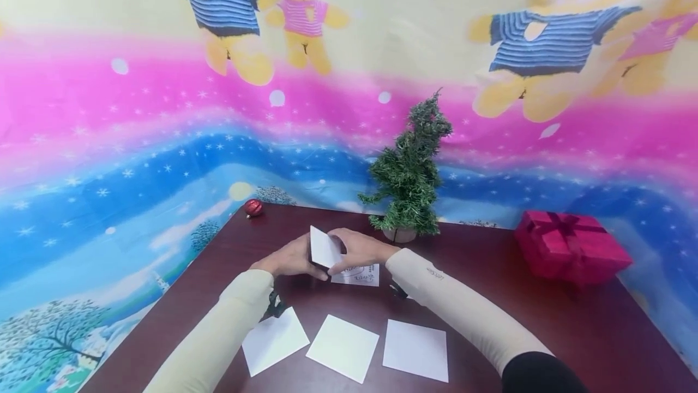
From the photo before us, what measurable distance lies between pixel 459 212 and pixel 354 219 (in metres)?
0.303

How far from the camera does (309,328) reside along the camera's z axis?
49.8 cm

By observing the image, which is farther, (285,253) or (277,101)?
(277,101)

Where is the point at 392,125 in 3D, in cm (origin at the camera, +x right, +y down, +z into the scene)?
(11.3, -18.7, 60.5)

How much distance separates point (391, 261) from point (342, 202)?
35.2 cm

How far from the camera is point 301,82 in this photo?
57.8 centimetres

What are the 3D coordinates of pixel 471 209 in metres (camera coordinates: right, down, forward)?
(0.358, 0.041, 0.725)

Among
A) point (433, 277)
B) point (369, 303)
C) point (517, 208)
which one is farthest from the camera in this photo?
point (517, 208)

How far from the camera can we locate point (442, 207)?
743 mm

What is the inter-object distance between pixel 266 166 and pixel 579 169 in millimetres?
777

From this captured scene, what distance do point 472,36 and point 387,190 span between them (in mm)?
373

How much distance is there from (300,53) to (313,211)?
0.481m

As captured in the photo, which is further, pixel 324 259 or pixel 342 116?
pixel 342 116

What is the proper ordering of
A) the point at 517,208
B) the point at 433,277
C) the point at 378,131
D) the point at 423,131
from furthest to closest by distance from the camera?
the point at 517,208, the point at 378,131, the point at 423,131, the point at 433,277

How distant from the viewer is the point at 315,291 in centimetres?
57.8

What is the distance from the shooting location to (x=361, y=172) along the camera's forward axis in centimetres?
71.1

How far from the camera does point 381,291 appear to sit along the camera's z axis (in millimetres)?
574

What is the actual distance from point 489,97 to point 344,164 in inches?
14.61

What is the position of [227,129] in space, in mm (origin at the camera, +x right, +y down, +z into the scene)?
(-310, -196, 674)

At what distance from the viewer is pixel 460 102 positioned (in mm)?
549

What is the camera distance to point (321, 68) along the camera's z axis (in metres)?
0.532

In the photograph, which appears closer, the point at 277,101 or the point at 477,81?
the point at 477,81

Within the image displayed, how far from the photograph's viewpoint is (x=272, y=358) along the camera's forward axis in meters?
0.459
